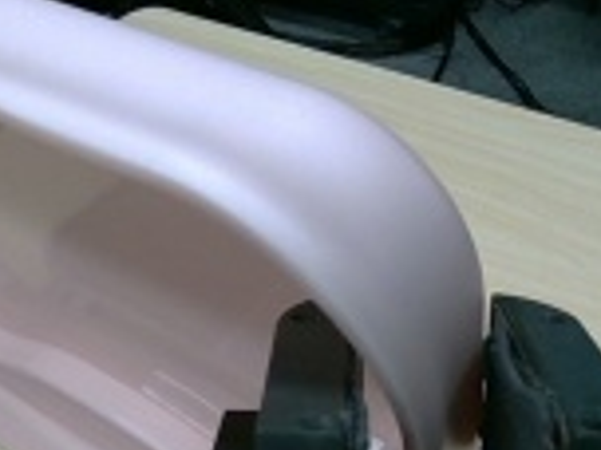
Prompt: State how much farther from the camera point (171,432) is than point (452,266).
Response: From the viewpoint, point (171,432) is farther than point (452,266) by approximately 4.7 inches.

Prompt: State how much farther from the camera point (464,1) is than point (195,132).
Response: From the viewpoint, point (464,1) is farther than point (195,132) by approximately 69.4 inches.

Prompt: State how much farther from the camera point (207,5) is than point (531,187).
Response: From the viewpoint, point (207,5) is farther than point (531,187) by approximately 44.2 inches.

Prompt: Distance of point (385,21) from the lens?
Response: From where the picture was taken, point (385,21) is about 69.8 inches away.

